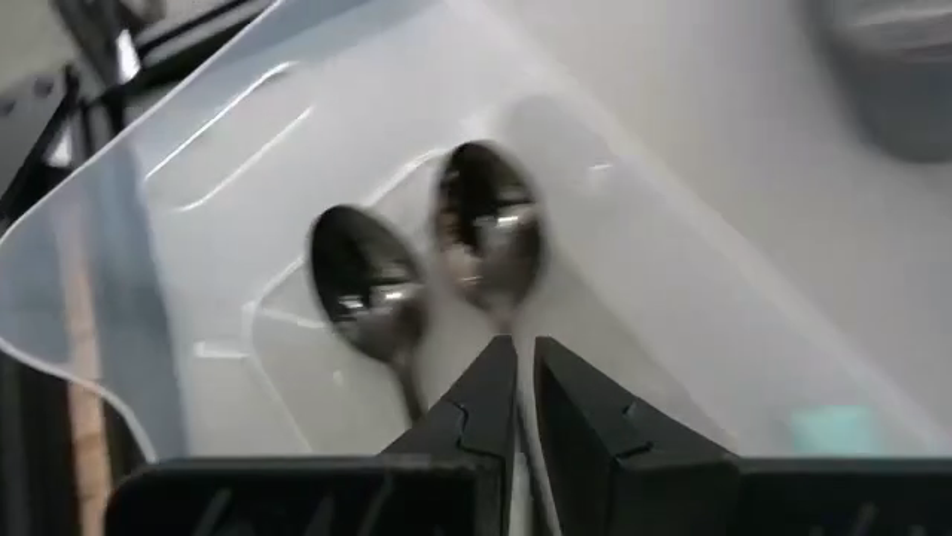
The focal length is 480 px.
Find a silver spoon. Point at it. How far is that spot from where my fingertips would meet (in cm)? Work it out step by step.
Where the fingertips would meet: at (525, 356), depth ~ 11.0 cm
Silver spoon: at (368, 288), depth ~ 15.0 cm
Forward = object depth - fingertip depth = 15.0 - 11.0 = 4.0 cm
Right of the fingertips ~ -4.5 cm
Down from the fingertips ~ -1.4 cm
Total distance = sqrt(forward**2 + right**2 + down**2) = sqrt(4.0**2 + (-4.5)**2 + (-1.4)**2) = 6.2 cm
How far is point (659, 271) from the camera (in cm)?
16.0
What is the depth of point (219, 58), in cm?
21.2
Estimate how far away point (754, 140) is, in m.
0.16
